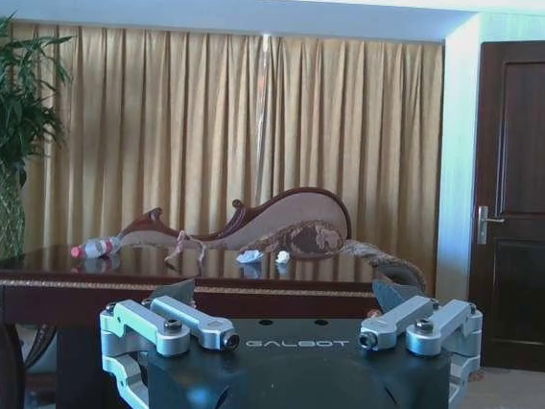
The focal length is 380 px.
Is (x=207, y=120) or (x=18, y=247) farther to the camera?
(x=207, y=120)

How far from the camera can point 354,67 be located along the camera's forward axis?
3.212 m

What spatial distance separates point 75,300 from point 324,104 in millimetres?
2669

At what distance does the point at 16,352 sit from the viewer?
1.091m

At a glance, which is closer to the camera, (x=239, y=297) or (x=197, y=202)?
(x=239, y=297)

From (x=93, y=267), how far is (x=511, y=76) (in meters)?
2.545

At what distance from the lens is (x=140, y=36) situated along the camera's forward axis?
10.092ft

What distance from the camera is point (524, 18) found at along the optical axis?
241.0cm

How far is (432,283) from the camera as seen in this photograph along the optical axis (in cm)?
324.5

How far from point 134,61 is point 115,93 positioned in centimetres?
30.9

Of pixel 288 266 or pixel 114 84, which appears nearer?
pixel 288 266

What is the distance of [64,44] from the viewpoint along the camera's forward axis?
3.031 metres

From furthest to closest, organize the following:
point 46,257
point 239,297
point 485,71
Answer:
point 485,71, point 46,257, point 239,297

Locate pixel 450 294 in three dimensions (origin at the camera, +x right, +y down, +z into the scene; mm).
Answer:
(1238, 624, 2621)

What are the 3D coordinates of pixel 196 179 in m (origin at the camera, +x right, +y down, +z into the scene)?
(-0.639, -0.215, 3.137)

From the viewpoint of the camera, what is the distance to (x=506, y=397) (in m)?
1.984

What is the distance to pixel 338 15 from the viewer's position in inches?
101.44

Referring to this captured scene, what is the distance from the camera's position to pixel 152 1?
2412mm

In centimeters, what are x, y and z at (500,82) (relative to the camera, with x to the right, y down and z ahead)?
(141.5, -76.1, 232.2)

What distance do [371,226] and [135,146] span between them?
2124mm

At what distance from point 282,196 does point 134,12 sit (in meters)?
1.685

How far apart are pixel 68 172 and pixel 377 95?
269.6cm

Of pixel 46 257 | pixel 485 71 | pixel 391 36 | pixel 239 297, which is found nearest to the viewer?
pixel 239 297
